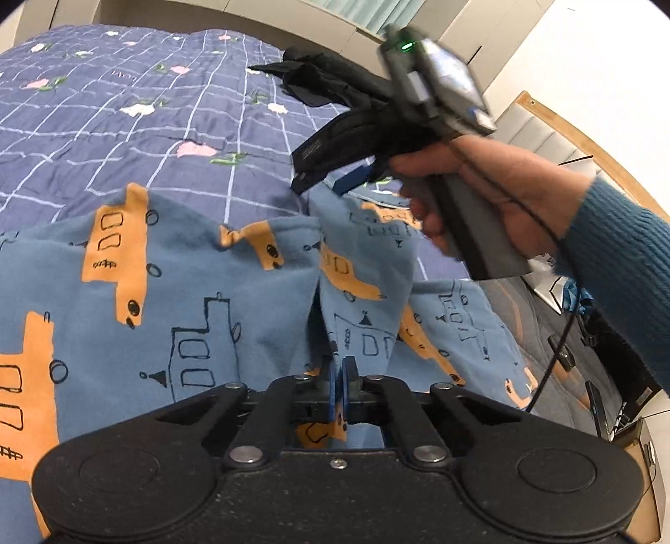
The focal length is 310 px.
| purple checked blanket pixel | [126, 105] |
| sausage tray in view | no |
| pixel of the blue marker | can't see any blue marker |
